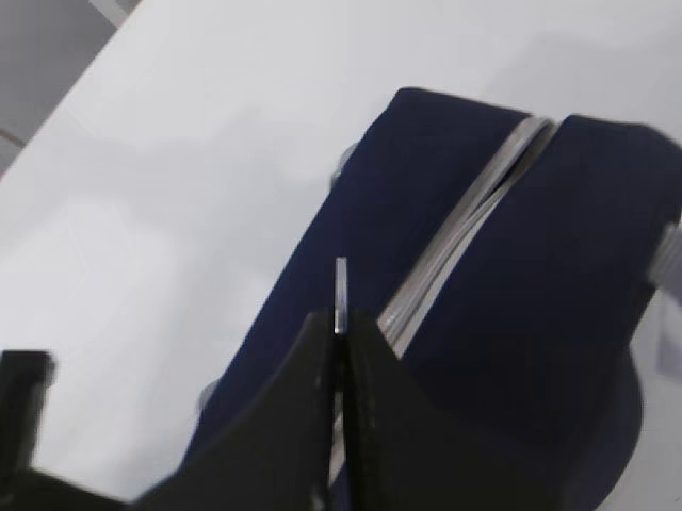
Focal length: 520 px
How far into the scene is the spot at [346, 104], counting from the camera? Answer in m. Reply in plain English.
Measured from the camera, the spot at [346, 104] is 0.493m away.
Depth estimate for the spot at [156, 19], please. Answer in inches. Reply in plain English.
The camera is separated from the spot at [156, 19] by 25.4in.
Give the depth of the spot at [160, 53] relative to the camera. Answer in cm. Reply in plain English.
Along the camera's viewing axis, the spot at [160, 53] is 61.6cm out.
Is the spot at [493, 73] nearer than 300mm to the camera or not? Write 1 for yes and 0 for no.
0
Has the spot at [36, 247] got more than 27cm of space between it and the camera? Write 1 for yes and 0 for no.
1
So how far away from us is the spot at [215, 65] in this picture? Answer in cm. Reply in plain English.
From the viewpoint of this photo, the spot at [215, 65] is 57.6cm away.
